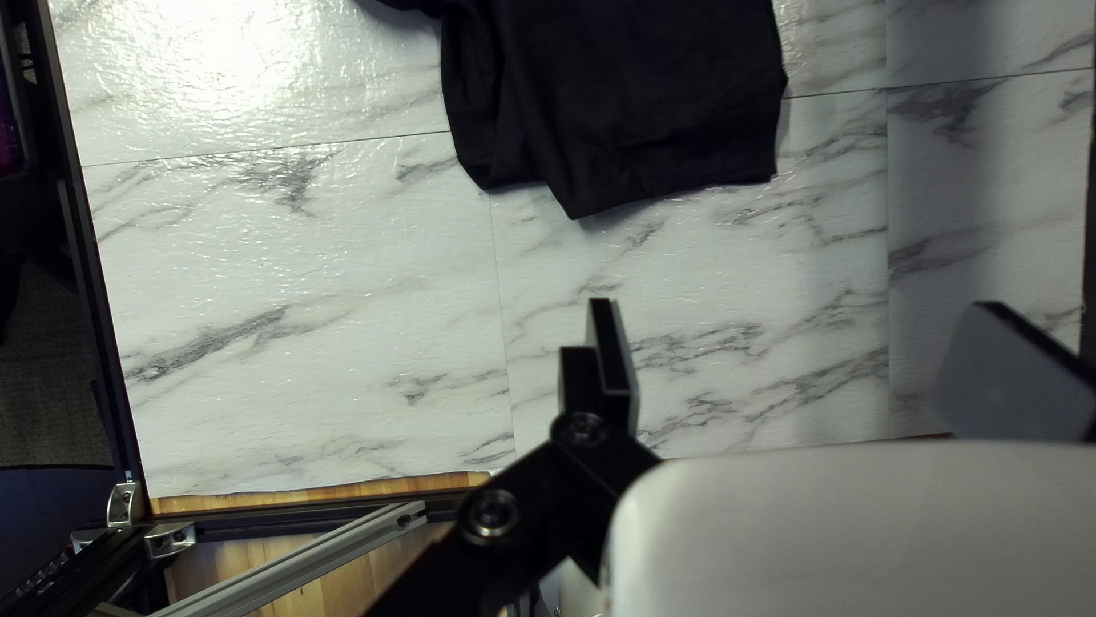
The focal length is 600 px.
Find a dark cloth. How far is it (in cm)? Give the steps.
Position in the image: (614, 93)
Endpoints: (446, 109), (778, 109)
Size in pixels = 778 - 446 = 332 px
Real size ≈ 24.7 cm
Distance from the camera = focal length * real size / size in pixels = 600 * 24.7 / 332 = 44.6 cm
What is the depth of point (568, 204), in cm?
44.7
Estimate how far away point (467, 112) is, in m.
0.441
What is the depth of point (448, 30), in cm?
43.0
